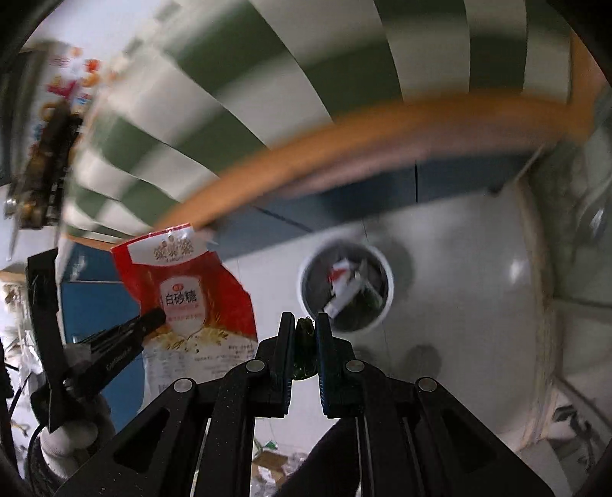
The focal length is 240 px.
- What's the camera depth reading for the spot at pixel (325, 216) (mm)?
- 656 millimetres.
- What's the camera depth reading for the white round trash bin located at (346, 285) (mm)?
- 634 millimetres.
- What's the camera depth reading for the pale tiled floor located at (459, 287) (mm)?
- 636 millimetres.
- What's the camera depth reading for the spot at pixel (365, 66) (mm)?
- 133 millimetres.
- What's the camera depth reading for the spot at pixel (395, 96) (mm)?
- 160 millimetres.
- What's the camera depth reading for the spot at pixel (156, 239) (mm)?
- 181 millimetres.
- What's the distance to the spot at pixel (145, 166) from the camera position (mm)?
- 200 millimetres.
